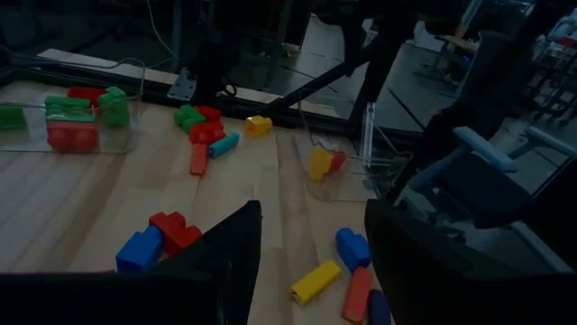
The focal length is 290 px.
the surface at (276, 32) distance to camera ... 127.6 inches.
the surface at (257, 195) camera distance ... 19.3 inches.
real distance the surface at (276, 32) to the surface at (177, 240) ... 129.8 inches.
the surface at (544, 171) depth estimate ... 111.6 inches.
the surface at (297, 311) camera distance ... 13.6 inches.
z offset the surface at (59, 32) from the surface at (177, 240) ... 95.9 inches.
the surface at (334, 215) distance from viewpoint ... 19.7 inches.
